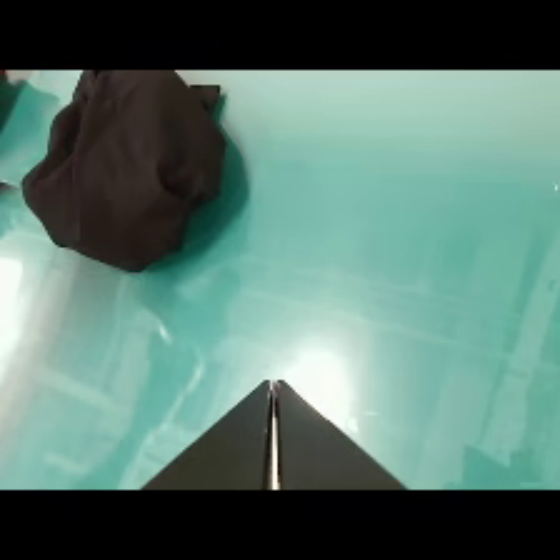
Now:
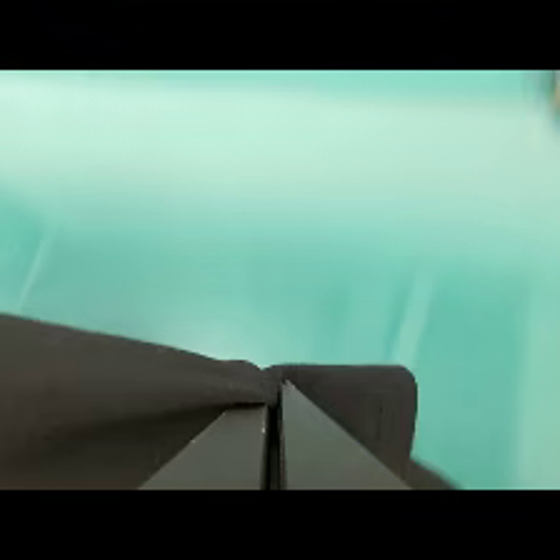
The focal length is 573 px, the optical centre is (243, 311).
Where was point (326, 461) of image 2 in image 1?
on the gripper
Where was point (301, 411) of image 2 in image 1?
on the gripper
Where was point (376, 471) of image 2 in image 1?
on the gripper
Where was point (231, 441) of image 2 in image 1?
on the gripper
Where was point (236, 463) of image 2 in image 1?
on the gripper
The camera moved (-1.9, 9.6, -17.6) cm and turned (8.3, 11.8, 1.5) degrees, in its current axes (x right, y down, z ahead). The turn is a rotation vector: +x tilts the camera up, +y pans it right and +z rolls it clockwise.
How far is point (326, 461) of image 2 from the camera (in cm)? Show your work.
Match in image 1: it moves with the camera, so can't triangulate
Estimated depth ≈ 11.3 cm
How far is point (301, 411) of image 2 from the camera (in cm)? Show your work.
Match in image 1: it moves with the camera, so can't triangulate
Estimated depth ≈ 14.1 cm
